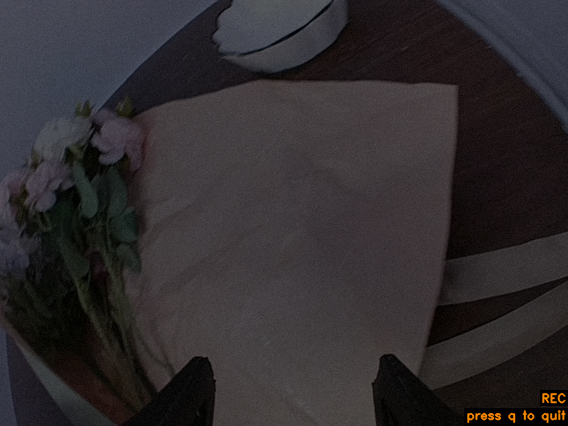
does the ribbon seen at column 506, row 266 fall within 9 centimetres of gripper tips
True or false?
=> false
